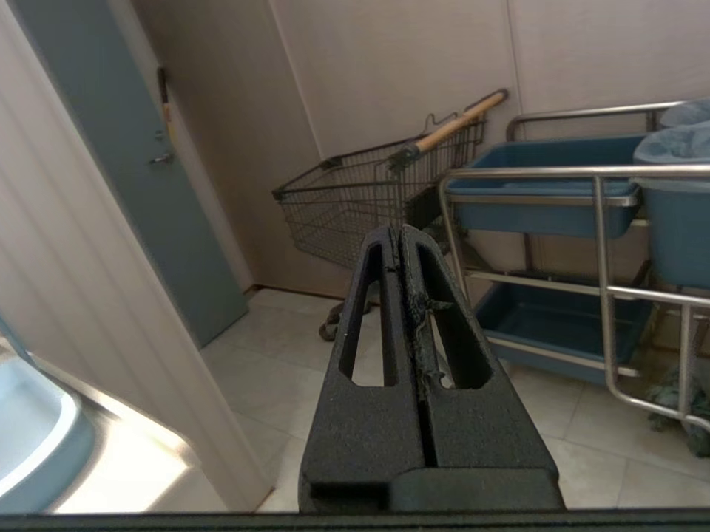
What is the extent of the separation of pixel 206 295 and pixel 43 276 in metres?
1.416

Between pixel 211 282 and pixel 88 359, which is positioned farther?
pixel 211 282

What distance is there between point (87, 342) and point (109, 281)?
0.152 metres

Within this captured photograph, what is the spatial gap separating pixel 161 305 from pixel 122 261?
155 millimetres

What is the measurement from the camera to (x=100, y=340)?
116.4 centimetres

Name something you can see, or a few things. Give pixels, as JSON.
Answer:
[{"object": "wire shopping cart", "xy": [363, 196]}]

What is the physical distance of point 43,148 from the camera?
1.019 meters

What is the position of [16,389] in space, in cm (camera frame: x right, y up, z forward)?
(-56.1, -20.5, 79.8)

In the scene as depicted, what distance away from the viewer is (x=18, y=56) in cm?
99.6

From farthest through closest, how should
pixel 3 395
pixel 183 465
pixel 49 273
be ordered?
1. pixel 49 273
2. pixel 3 395
3. pixel 183 465

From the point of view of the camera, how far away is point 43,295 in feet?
3.451

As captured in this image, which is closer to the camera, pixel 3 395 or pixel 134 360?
pixel 3 395

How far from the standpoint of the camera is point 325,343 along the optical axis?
7.155 feet

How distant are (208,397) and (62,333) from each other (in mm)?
455

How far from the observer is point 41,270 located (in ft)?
3.409

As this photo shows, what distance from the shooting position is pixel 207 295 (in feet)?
8.081

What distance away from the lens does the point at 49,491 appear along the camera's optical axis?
1.868 feet

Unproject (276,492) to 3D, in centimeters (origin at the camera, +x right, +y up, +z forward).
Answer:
(-25.9, -74.2, 157.6)
